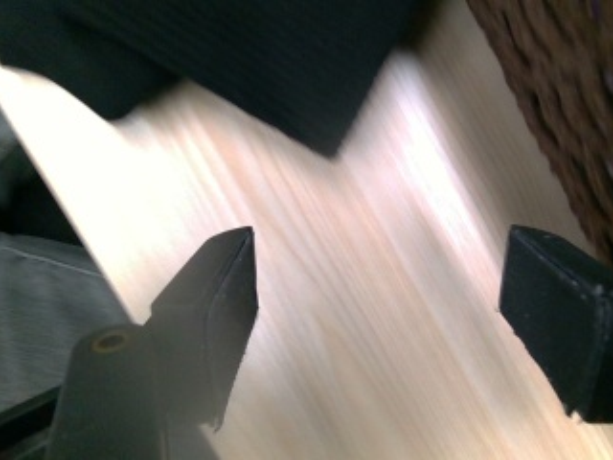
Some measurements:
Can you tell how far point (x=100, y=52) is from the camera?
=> approx. 14.9 cm
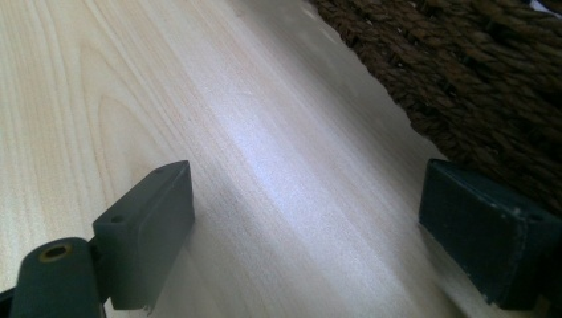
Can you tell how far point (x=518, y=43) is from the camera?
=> approx. 7.5 cm
